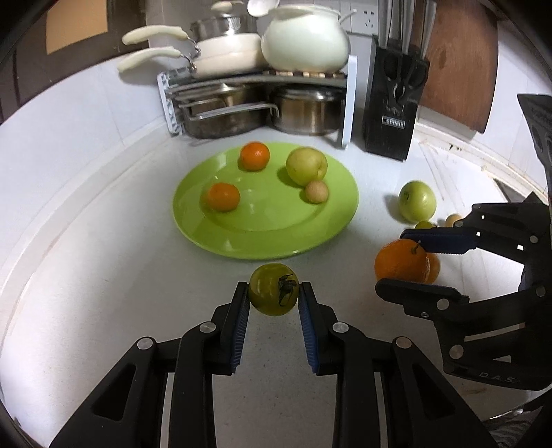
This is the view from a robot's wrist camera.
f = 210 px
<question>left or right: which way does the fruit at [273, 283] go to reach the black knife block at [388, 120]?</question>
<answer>right</answer>
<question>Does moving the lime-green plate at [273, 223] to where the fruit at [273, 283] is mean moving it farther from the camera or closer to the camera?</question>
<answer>closer</answer>
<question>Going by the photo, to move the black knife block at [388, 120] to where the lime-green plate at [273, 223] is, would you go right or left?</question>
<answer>left</answer>
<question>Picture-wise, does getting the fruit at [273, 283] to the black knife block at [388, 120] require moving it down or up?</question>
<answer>up</answer>
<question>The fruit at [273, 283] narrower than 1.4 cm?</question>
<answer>nope</answer>
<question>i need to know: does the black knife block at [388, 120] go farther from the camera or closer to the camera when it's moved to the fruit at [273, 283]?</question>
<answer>closer</answer>
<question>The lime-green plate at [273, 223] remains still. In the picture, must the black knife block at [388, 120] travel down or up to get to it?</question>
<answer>down</answer>
